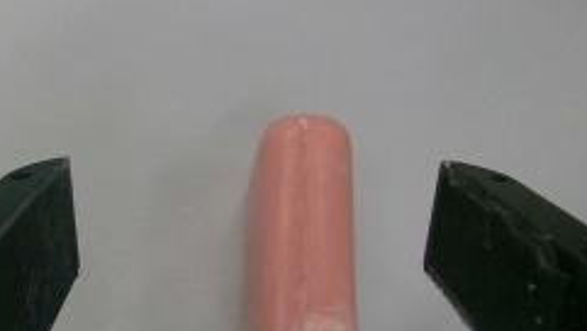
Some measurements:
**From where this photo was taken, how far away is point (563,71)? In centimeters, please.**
26.4 cm

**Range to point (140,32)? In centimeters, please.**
23.8 cm

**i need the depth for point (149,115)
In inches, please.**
8.7 in

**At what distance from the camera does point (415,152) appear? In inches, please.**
9.3 in

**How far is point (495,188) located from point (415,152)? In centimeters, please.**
13.7 cm

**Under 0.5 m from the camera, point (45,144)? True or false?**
True

